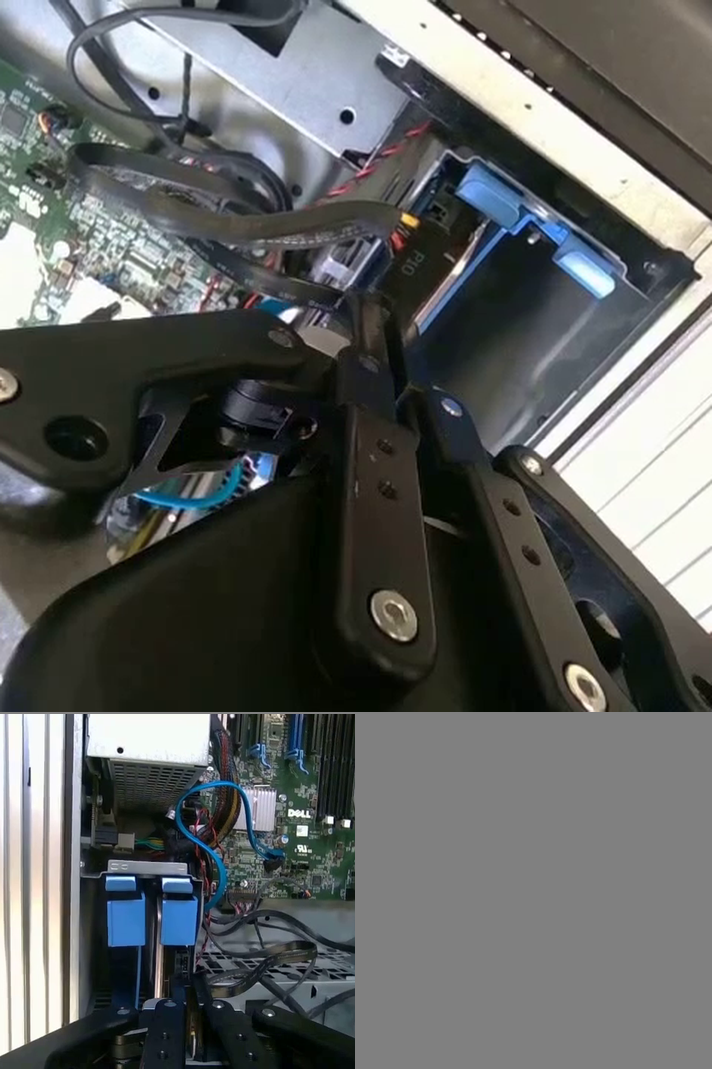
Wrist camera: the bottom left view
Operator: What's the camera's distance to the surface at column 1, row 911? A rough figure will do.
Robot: 29 centimetres.
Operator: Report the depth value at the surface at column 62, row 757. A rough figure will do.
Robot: 29 centimetres.
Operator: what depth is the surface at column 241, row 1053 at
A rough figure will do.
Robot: 8 centimetres.
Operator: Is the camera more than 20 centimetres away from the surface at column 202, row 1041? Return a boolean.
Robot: False
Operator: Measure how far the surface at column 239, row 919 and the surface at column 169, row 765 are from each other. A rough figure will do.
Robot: 20 centimetres.
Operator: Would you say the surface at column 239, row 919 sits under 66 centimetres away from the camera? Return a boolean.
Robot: True
